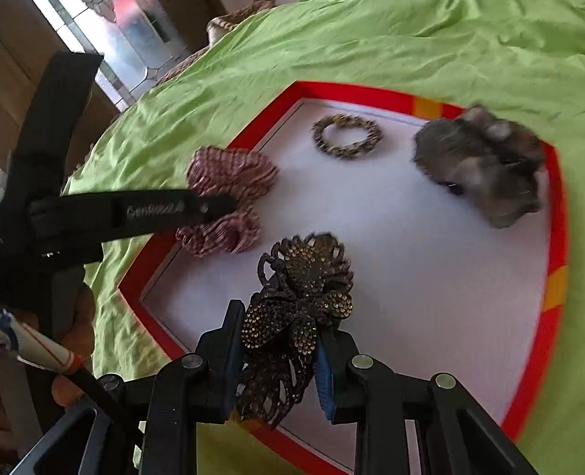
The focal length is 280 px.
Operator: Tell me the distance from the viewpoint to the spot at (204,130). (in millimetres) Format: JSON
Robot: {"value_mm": 306}
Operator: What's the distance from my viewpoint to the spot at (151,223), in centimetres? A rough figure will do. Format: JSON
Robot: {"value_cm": 10}
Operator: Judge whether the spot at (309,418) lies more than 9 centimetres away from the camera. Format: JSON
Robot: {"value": true}
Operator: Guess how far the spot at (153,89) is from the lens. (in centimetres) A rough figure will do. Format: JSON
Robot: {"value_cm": 44}
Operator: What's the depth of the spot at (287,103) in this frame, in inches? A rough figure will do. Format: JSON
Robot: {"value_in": 11}
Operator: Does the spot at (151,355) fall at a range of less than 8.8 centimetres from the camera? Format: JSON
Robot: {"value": false}
